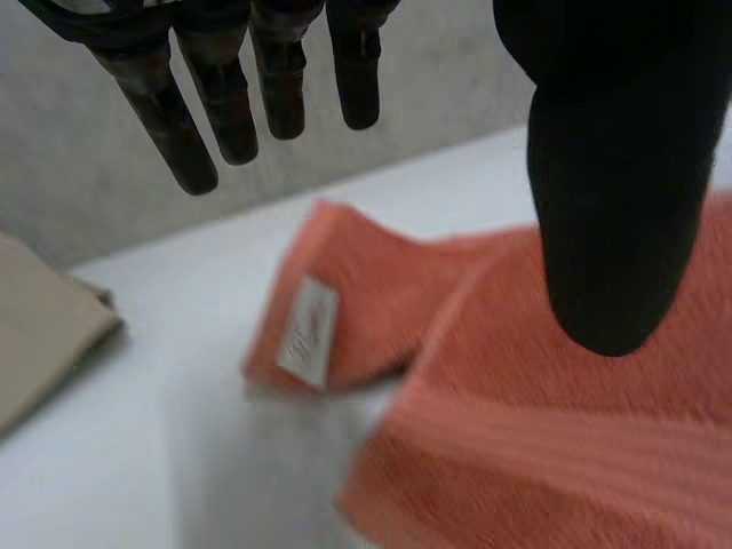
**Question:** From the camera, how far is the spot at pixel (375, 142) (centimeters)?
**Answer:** 74.6 cm

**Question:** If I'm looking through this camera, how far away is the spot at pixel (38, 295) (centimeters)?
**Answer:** 30.7 cm

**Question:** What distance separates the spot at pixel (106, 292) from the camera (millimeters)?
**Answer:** 423 mm

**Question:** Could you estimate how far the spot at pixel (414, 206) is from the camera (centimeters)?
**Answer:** 52.8 cm

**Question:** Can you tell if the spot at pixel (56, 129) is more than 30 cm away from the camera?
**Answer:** Yes

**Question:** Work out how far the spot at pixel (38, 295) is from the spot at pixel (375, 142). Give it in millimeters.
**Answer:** 554 mm

